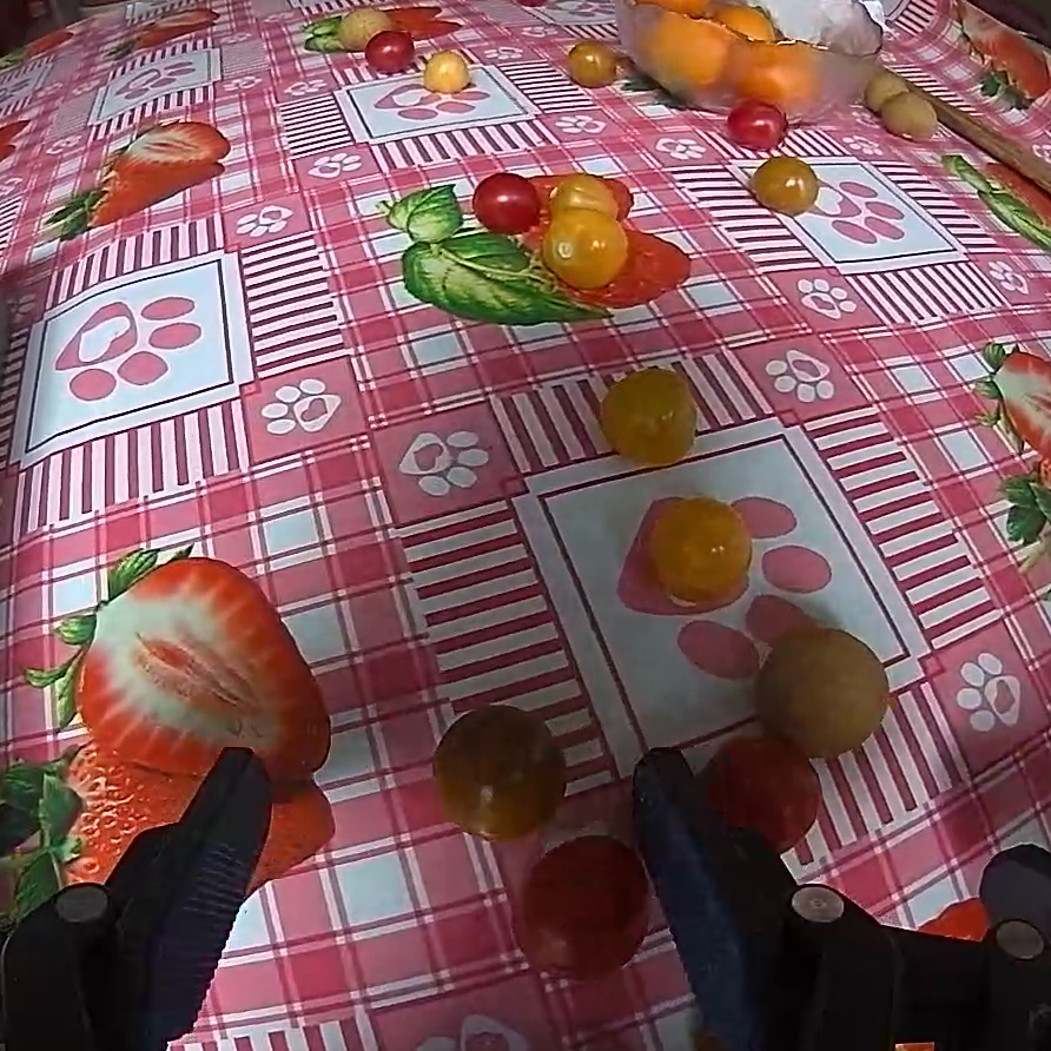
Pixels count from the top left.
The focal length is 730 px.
Input: Distance of the red tomato located at (586, 905) relative to the desk located at (857, 334) in centimeters? Answer in a sentence.
Output: The direct distance between the desk located at (857, 334) and the red tomato located at (586, 905) works out to 17.3 centimetres.
Input: For a two-finger grasp, how wide is the dull greenish-brown little tomato located at (500, 769) in centimeters? Answer in a sentence.
Output: In reality, the dull greenish-brown little tomato located at (500, 769) is 2.2 centimetres wide.
Input: Could you estimate how far the tan round fruit located at (821, 693) is from the camera in centimeters? Answer in a sentence.
Output: The camera depth at the tan round fruit located at (821, 693) is 11.2 centimetres.
Input: Does the desk located at (857, 334) or the red tomato located at (586, 905) sit farther from the camera? Answer in a sentence.
Output: Of the desk located at (857, 334) and the red tomato located at (586, 905), the one sitting further away is the desk.
Input: Compute the norm of the vector from the dull greenish-brown little tomato located at (500, 769) to the tan round fruit located at (821, 693). Report lengths in centimeters. Answer in a sentence.
Output: distance from the dull greenish-brown little tomato located at (500, 769) to the tan round fruit located at (821, 693) is roughly 5.7 centimetres
